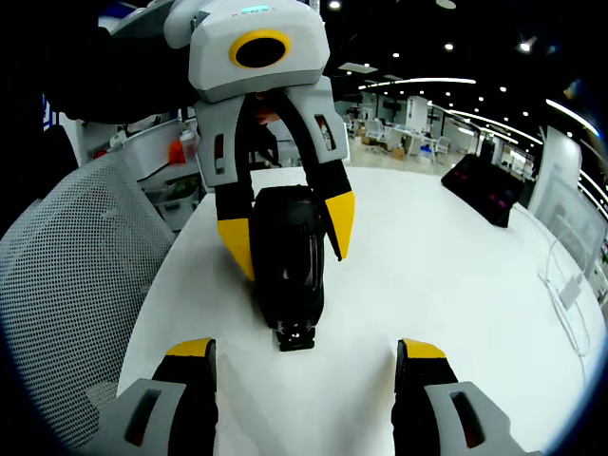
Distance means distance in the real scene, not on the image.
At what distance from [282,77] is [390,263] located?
0.635ft

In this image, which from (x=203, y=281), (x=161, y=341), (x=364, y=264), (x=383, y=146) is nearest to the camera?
(x=161, y=341)

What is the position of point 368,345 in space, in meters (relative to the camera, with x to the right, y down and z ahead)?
(0.046, 0.076, 0.130)

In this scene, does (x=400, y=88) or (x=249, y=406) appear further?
(x=400, y=88)

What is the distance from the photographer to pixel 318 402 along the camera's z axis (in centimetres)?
9.7

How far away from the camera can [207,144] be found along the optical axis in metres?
0.11

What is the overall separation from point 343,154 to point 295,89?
55 millimetres

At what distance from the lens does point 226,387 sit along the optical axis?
10.1 cm

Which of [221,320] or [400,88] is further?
[400,88]

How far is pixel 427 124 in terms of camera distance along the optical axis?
387.7 centimetres

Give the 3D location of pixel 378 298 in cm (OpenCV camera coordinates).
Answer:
(6.4, 5.0, 16.4)

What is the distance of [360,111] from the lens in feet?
14.29

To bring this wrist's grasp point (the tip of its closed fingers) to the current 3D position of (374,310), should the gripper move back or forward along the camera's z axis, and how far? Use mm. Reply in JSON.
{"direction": "forward", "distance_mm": 29}

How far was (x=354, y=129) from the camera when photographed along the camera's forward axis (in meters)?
4.04

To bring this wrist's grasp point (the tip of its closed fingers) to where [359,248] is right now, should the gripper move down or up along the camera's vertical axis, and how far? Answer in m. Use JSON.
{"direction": "up", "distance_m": 0.055}

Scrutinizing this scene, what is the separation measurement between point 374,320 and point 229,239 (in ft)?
0.41

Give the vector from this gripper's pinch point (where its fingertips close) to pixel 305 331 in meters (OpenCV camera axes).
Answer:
(-0.004, -0.003, 0.000)

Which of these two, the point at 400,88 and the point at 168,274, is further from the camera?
the point at 400,88

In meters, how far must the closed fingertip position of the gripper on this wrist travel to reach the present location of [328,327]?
0.02

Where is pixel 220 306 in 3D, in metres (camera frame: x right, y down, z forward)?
(-0.073, 0.055, 0.155)

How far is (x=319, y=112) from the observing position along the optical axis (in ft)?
0.37

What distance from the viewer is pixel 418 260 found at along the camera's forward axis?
20.2 centimetres

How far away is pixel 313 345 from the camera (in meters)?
0.13

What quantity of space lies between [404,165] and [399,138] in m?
0.99

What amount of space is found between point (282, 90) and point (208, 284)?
0.573ft

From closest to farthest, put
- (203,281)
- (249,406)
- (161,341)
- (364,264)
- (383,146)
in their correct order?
(249,406), (161,341), (203,281), (364,264), (383,146)

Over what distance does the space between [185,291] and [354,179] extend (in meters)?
0.37
